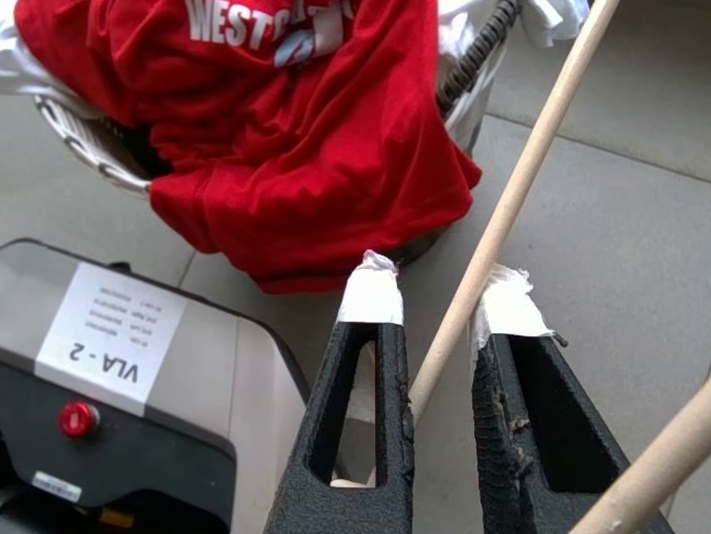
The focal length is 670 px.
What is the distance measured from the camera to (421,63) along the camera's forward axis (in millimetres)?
416

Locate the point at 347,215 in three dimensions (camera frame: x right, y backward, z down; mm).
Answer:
(-5, -450, -33)

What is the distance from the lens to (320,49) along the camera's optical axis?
449mm

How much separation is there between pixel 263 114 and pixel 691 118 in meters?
0.558

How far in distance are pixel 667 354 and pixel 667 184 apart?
194 millimetres

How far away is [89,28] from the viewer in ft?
1.537

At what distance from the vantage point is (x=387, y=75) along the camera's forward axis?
1.440ft

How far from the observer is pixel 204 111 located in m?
0.473

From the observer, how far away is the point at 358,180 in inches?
17.14

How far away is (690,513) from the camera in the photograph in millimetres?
659

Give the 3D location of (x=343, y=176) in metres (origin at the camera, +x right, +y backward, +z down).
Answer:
(-0.007, -0.437, -0.057)

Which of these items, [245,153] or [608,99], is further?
[608,99]

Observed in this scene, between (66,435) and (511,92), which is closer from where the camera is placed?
(66,435)

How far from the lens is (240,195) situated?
0.446 m

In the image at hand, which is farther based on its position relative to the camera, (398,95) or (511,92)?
(511,92)

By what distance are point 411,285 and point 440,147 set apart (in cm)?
37.4

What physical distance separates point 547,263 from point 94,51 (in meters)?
0.508

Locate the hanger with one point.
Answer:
[530,152]
